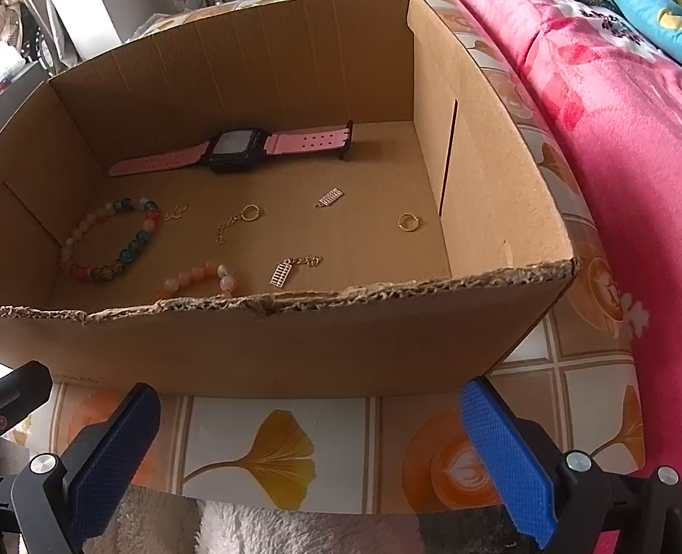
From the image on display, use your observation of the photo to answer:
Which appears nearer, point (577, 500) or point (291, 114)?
point (577, 500)

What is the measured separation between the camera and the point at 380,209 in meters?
0.236

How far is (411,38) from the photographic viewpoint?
219 mm

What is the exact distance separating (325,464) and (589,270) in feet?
0.621

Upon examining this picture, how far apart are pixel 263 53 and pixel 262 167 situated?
0.086 meters

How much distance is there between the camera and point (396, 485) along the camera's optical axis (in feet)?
0.503

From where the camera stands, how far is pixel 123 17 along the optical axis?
49.87 inches

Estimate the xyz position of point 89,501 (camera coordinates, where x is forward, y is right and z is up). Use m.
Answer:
(0.056, -0.053, -0.049)

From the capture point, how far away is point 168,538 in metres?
0.196

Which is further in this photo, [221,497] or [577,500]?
[221,497]

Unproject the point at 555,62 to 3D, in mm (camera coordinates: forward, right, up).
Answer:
(305, 234, 227)

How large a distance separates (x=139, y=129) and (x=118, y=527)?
0.311 metres

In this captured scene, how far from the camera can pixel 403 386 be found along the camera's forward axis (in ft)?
0.516

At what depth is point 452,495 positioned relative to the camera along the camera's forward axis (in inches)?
5.83

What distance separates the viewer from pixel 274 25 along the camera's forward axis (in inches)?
8.25

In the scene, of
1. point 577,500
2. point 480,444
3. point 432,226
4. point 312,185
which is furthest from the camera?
point 312,185

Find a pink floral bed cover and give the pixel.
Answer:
[678,245]

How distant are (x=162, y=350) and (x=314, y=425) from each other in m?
0.090
